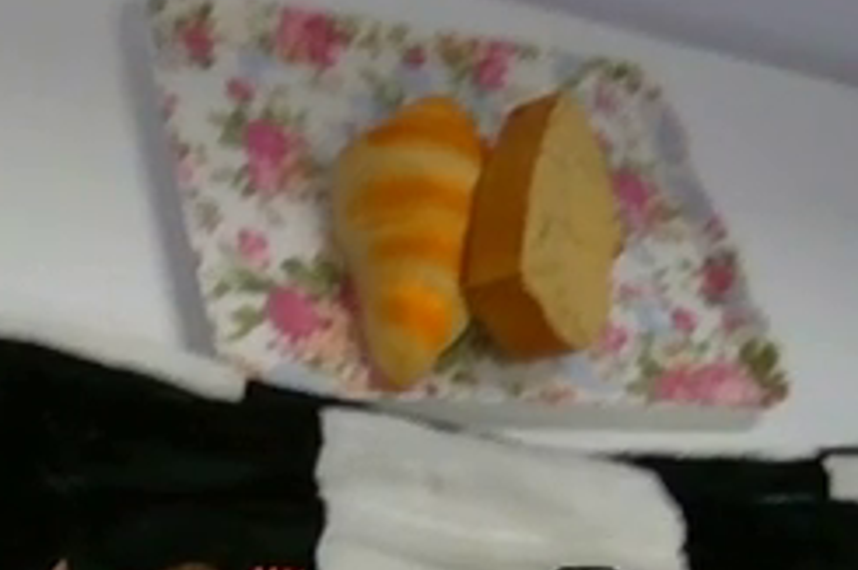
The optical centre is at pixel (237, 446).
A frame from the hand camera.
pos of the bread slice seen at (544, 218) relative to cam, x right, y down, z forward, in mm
125, -93, 557

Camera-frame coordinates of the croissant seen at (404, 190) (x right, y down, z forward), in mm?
68, -105, 561

